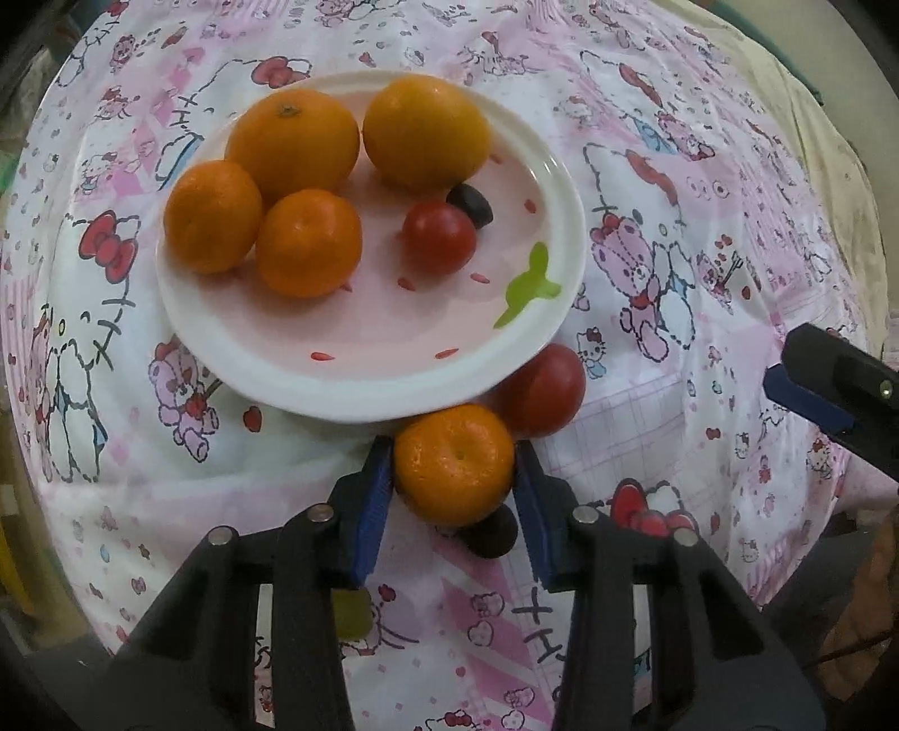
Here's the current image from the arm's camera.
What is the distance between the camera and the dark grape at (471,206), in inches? It's roughly 5.8 in from the lens.
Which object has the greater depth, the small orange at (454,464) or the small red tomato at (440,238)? The more distant is the small red tomato.
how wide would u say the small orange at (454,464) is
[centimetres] Something like 4.0 cm.
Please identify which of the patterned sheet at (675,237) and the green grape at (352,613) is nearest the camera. It looks like the green grape is nearer.
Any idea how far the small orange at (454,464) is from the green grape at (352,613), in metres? Looks like 0.070 m.
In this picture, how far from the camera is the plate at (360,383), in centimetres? Roughly 11.8 cm.
